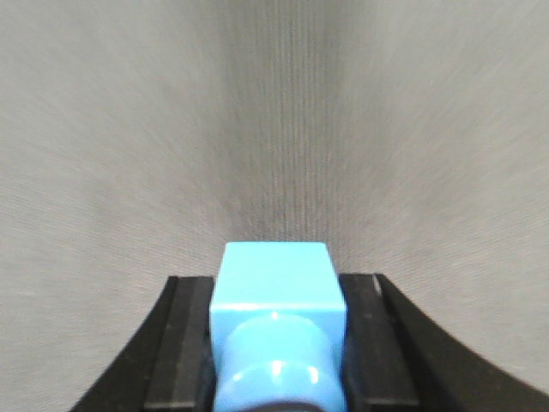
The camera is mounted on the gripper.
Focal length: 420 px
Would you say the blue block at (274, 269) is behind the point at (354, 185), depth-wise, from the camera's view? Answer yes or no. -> no
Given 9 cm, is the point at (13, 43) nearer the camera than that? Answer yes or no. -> no
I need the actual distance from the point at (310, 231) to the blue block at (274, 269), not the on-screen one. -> 100 mm
